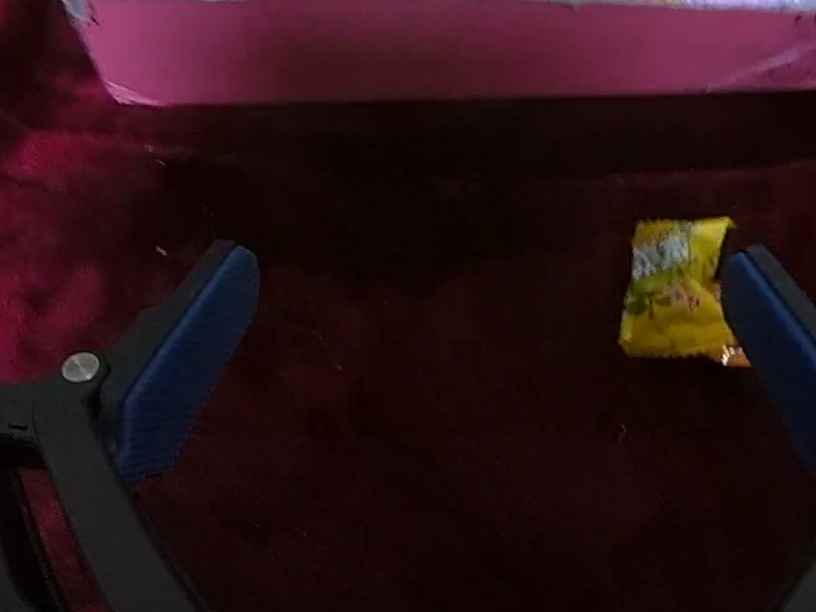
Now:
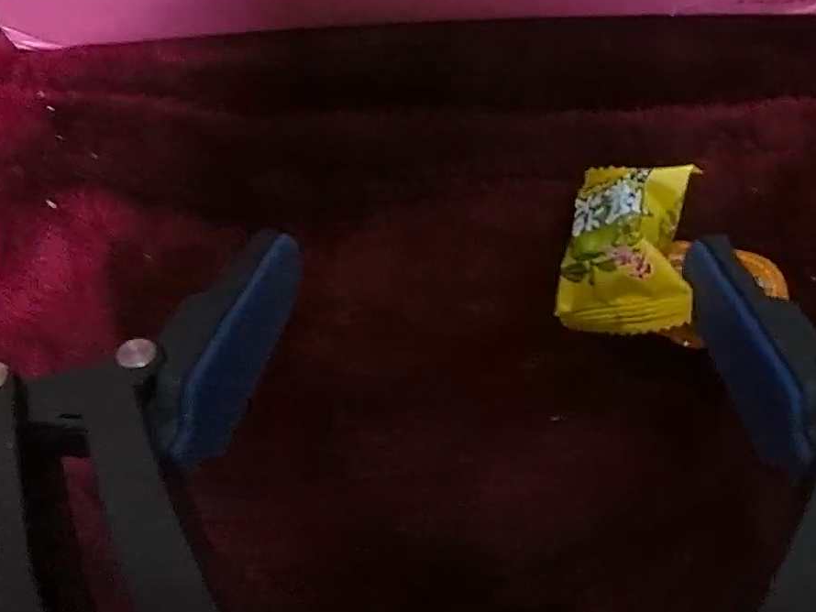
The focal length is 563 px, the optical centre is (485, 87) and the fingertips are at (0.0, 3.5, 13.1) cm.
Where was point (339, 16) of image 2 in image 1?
[432, 91]
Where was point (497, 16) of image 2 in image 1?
[565, 94]
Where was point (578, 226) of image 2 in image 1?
[637, 270]
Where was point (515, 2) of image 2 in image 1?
[581, 84]
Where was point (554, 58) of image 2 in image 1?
[610, 130]
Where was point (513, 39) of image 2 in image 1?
[578, 115]
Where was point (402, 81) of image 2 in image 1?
[483, 150]
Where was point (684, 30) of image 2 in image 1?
[717, 107]
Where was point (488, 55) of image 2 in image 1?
[556, 128]
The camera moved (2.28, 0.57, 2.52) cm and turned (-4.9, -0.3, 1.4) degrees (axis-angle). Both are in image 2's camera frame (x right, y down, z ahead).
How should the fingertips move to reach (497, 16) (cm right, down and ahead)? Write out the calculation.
Same point in image 1: (565, 94)
Lens distortion: small
Without the rotation = (565, 94) rotated by (4.9, 0.3, -1.4) degrees = (568, 44)
Disparity in x = 568 - 497 = 71 px
Pixels from centre = 568 - 485 = 83 px
Depth = (focal length · move right - pixels from centre · move ahead) / disparity = (563 · 2.28 - 83 · 2.52) / 71 = (1283.64 - 209.16) / 71 = 1074.48 / 71 = 15.1 cm
Right of the camera = (x - centre x) · depth / focal length = (497 - 485) · 15.1 / 563 = 0.3 cm
Down from the camera = (y - centre y) · depth / focal length = (16 - 87) · 15.1 / 563 = -1.9 cm
Offset = (right, down, depth) - fingertips = (0.3, -1.9, 15.1) - (0.0, 3.5, 13.1) = (0.3, -5.4, 2.0) cm
If I closed now, would that point be between the fingertips? no
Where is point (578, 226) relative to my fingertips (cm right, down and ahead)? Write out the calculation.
Same point in image 1: (637, 270)
Lens distortion: too large to triangulate
Depth by eye ≈ 12.9 cm
Right of the camera = (x - centre x) · depth / focal length = (578 - 485) · 12.9 / 563 = 2.1 cm
Down from the camera = (y - centre y) · depth / focal length = (226 - 87) · 12.9 / 563 = 3.2 cm
Offset = (right, down, depth) - fingertips = (2.1, 3.2, 12.9) - (0.0, 3.5, 13.1) = (2.1, -0.3, -0.2) cm
If I closed now, would that point be between the fingertips? maybe
